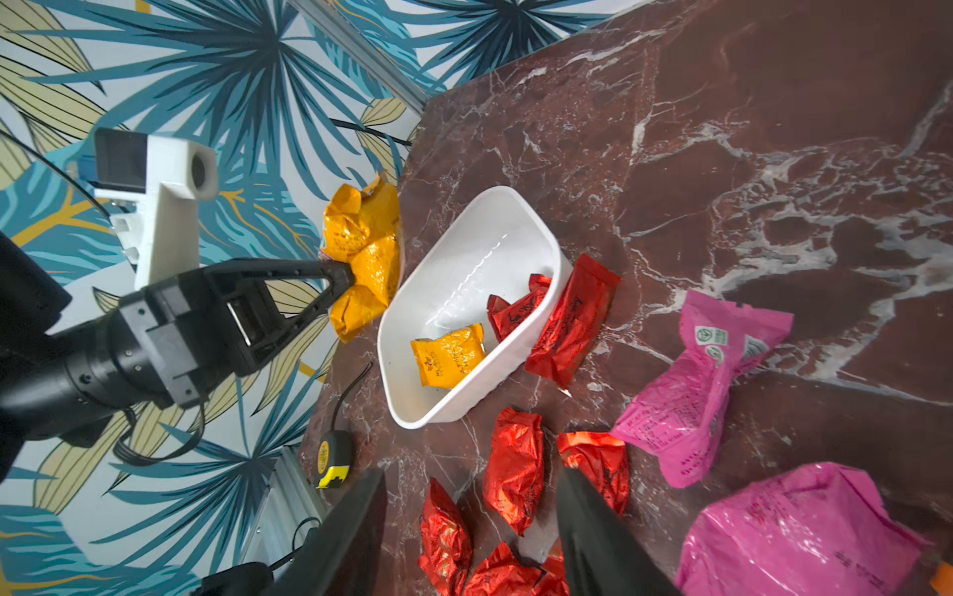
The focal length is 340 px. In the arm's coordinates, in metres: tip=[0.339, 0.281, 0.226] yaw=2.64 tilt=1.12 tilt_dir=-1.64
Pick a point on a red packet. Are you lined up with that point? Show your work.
Red packet: at (580, 311)
Where the gripper would land if lowered straight down: (670, 487)
Error right in the image ~ -0.031 m
Error up in the image ~ 0.125 m
Image right, in the arm's axes = (cos(yaw), sin(yaw)) = (cos(2.64), sin(2.64)) = (-0.877, 0.481)
Image up, in the arm's axes = (-sin(yaw), cos(yaw)) = (-0.481, -0.877)
Move = error right * image right + error up * image up = -0.031 * (-0.877, 0.481) + 0.125 * (-0.481, -0.877) = (-0.033, -0.125) m
Target = tip + move = (0.339, 0.281) + (-0.033, -0.125) = (0.306, 0.156) m
Distance to move = sqrt((-0.033)**2 + (-0.125)**2) = 0.129 m
Lined up (within 0.02 m)? 0.129 >= 0.02, so no
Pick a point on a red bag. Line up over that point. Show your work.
Red bag: at (444, 559)
Where the gripper would land if lowered straight down: (670, 487)
Error right in the image ~ -0.203 m
Error up in the image ~ -0.058 m
Image right, in the arm's axes = (cos(yaw), sin(yaw)) = (cos(2.64), sin(2.64)) = (-0.877, 0.481)
Image up, in the arm's axes = (-sin(yaw), cos(yaw)) = (-0.481, -0.877)
Move = error right * image right + error up * image up = -0.203 * (-0.877, 0.481) + (-0.058) * (-0.481, -0.877) = (0.206, -0.047) m
Target = tip + move = (0.339, 0.281) + (0.206, -0.047) = (0.545, 0.234) m
Distance to move = sqrt(0.206**2 + (-0.047)**2) = 0.211 m
Lined up already (within 0.02 m)? 0.211 >= 0.02, so no
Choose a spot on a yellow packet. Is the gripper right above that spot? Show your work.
Yellow packet: at (448, 356)
Where the gripper would land if lowered straight down: (670, 487)
Error right in the image ~ -0.178 m
Error up in the image ~ 0.115 m
Image right, in the arm's axes = (cos(yaw), sin(yaw)) = (cos(2.64), sin(2.64)) = (-0.877, 0.481)
Image up, in the arm's axes = (-sin(yaw), cos(yaw)) = (-0.481, -0.877)
Move = error right * image right + error up * image up = -0.178 * (-0.877, 0.481) + 0.115 * (-0.481, -0.877) = (0.101, -0.186) m
Target = tip + move = (0.339, 0.281) + (0.101, -0.186) = (0.440, 0.095) m
Distance to move = sqrt(0.101**2 + (-0.186)**2) = 0.212 m
Lined up (within 0.02 m)? 0.212 >= 0.02, so no
